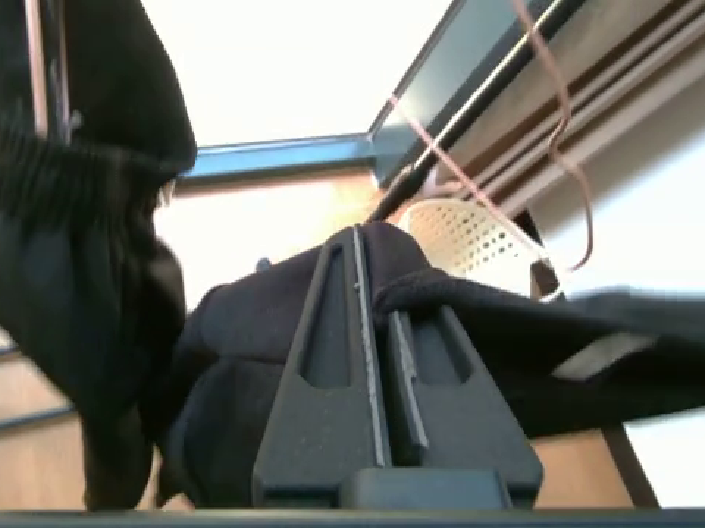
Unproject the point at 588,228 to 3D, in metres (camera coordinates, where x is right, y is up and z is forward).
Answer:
(0.658, 0.103, 1.350)

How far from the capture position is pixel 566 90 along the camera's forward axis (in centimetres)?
114.9

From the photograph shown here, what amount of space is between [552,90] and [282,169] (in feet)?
2.505

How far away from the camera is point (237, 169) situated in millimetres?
1379

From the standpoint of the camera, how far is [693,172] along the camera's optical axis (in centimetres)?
108.5

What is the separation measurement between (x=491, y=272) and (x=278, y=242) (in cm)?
59.8

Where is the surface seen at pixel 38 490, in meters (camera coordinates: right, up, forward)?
(-0.656, -0.476, 0.964)

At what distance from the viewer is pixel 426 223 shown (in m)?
1.304

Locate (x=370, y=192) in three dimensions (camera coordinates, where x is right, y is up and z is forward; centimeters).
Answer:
(5.9, 23.4, 154.3)

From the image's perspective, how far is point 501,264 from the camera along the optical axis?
4.239ft

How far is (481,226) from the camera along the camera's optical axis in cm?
132.3

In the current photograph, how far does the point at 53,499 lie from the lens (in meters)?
0.967

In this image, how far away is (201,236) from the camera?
4.262 feet

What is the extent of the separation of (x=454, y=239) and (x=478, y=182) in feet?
0.861

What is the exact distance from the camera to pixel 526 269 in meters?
1.242

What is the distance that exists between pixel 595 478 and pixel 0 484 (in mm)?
1504
